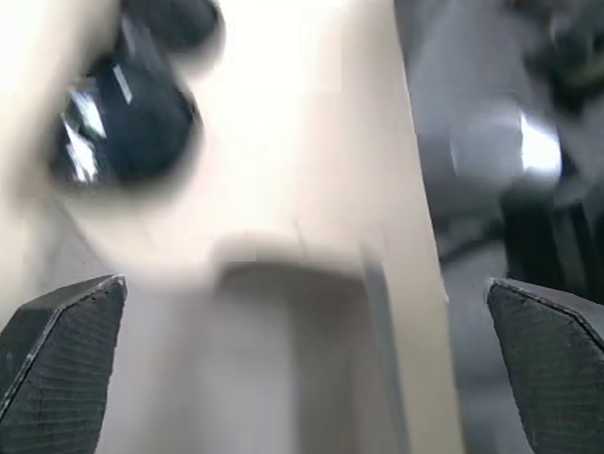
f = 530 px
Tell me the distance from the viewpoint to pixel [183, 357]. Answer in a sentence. Pixel [183, 357] sits 16.4 cm from the camera.
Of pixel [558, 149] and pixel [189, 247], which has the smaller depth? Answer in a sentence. When pixel [558, 149] and pixel [189, 247] are compared by distance to the camera, the closer is pixel [189, 247].
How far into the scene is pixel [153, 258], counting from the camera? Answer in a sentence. Along the camera's viewing axis, pixel [153, 258] is 18.0 cm out.
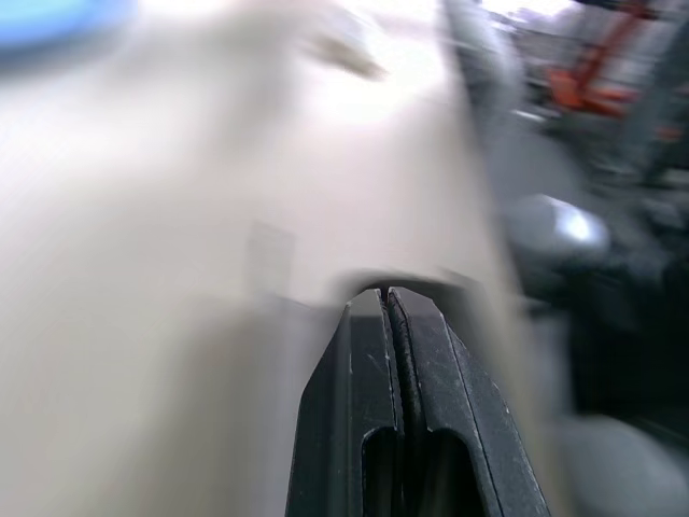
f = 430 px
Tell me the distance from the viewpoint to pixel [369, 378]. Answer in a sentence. Pixel [369, 378] sits 6.5 cm from the camera.
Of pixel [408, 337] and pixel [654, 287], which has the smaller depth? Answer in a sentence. When pixel [408, 337] and pixel [654, 287] are compared by distance to the camera, the closer is pixel [408, 337].
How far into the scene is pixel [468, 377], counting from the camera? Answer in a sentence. Along the camera's viewing axis, pixel [468, 377] is 6.6 cm out.
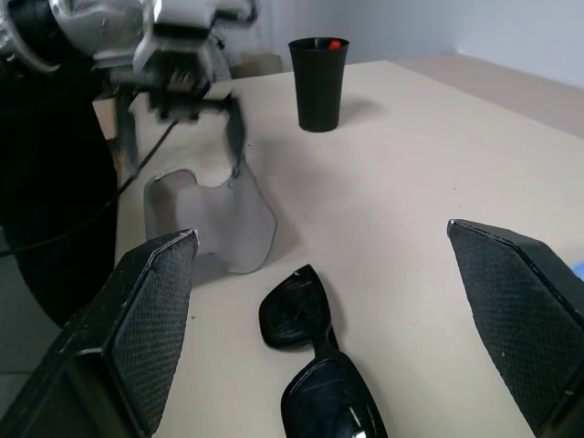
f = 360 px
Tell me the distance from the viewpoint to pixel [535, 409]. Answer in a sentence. Pixel [535, 409] sits 6.6 cm from the camera.
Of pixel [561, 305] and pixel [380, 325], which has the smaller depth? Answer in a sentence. When pixel [561, 305] and pixel [380, 325] are compared by distance to the camera, the closer is pixel [561, 305].
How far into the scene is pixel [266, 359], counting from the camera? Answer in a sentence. Along the camera's viewing axis, pixel [266, 359] is 23.6 cm out.
